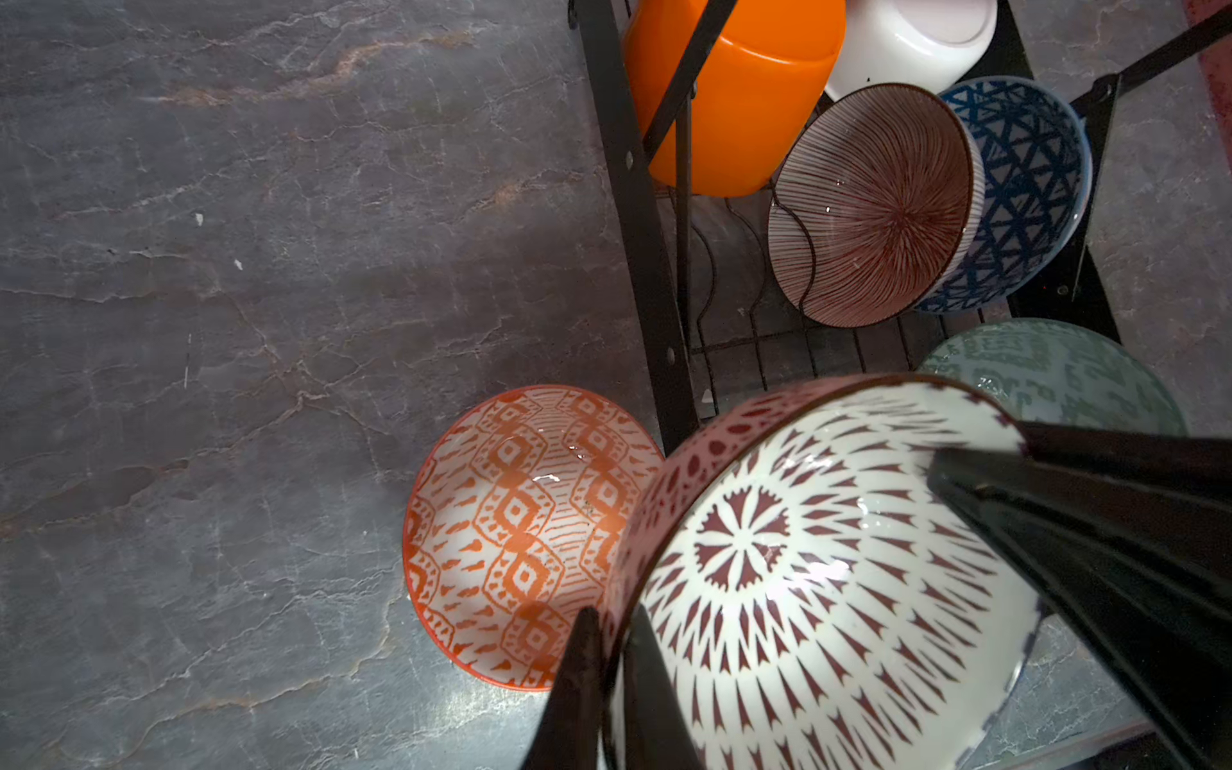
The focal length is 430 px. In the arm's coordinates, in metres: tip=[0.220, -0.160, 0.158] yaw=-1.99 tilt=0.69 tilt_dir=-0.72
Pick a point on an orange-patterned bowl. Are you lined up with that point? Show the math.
Orange-patterned bowl: at (519, 534)
Going straight down, the gripper lands at: (611, 627)
Offset right in the picture ~ -0.015 m
Offset up in the picture ~ 0.002 m
Picture right, in the arm's axes = (cos(yaw), sin(yaw)) = (cos(-1.99), sin(-1.99)) = (-0.407, -0.913)
Picture up, in the arm's axes = (-sin(yaw), cos(yaw)) = (0.913, -0.407)
Move = offset right * picture right + offset up * picture up = -0.015 * (-0.407, -0.913) + 0.002 * (0.913, -0.407) = (0.008, 0.013) m
Target = tip + move = (0.220, -0.160) + (0.008, 0.013) = (0.228, -0.147) m
Length of the move = sqrt(0.008**2 + 0.013**2) = 0.015 m
Lined up (within 0.02 m)? 0.015 < 0.02, so yes
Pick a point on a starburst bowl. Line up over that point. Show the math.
Starburst bowl: at (815, 586)
Going straight down, the gripper lands at: (611, 627)
Offset right in the picture ~ 0.076 m
Offset up in the picture ~ -0.003 m
Picture right, in the arm's axes = (cos(yaw), sin(yaw)) = (cos(-1.99), sin(-1.99)) = (-0.407, -0.913)
Picture up, in the arm's axes = (-sin(yaw), cos(yaw)) = (0.913, -0.407)
Move = offset right * picture right + offset up * picture up = 0.076 * (-0.407, -0.913) + (-0.003) * (0.913, -0.407) = (-0.034, -0.068) m
Target = tip + move = (0.220, -0.160) + (-0.034, -0.068) = (0.186, -0.228) m
Length of the move = sqrt((-0.034)**2 + (-0.068)**2) = 0.076 m
Lined up before moving (within 0.02 m)? 0.076 >= 0.02, so no
